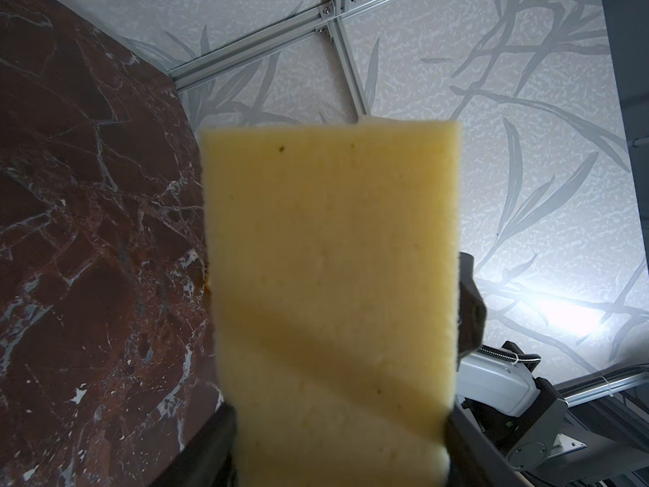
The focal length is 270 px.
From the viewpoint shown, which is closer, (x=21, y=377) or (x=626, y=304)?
(x=21, y=377)

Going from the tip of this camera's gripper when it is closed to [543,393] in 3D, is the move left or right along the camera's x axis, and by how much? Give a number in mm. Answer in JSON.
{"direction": "right", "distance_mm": 252}

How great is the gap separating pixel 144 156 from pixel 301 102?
0.366 m

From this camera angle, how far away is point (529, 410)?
0.312 m

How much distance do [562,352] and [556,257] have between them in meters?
0.251

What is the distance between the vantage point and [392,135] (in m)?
0.072

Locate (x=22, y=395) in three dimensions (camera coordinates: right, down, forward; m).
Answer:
(-0.210, 0.099, 0.201)

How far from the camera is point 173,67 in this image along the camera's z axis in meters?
0.604

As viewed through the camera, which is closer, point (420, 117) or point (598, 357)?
point (420, 117)

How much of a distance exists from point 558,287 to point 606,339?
19.6cm

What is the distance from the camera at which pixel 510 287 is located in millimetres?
685

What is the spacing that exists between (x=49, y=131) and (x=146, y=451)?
0.309 meters

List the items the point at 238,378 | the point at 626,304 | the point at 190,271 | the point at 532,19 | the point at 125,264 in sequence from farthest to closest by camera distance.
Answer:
the point at 626,304, the point at 532,19, the point at 190,271, the point at 125,264, the point at 238,378

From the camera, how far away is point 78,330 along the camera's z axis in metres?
0.250

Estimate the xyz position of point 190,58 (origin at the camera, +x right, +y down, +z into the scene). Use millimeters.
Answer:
(-287, -372, 601)

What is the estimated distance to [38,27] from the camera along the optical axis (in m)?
0.312

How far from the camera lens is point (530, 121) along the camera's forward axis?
2.039 feet

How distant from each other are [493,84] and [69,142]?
0.773m

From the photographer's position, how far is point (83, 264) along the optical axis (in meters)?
0.274

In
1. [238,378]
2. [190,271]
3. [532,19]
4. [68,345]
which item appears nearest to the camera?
[238,378]

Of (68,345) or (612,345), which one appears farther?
(612,345)

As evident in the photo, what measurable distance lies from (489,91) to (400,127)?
724 millimetres

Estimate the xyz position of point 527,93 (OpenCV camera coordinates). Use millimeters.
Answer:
(476, -328, 613)

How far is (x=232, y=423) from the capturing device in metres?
0.076

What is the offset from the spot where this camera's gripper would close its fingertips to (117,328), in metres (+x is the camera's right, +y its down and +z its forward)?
(-0.211, 0.029, 0.190)

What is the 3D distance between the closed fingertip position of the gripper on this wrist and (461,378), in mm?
273

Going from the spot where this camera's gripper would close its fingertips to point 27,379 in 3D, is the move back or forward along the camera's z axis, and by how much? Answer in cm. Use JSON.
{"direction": "forward", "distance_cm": 11.2}
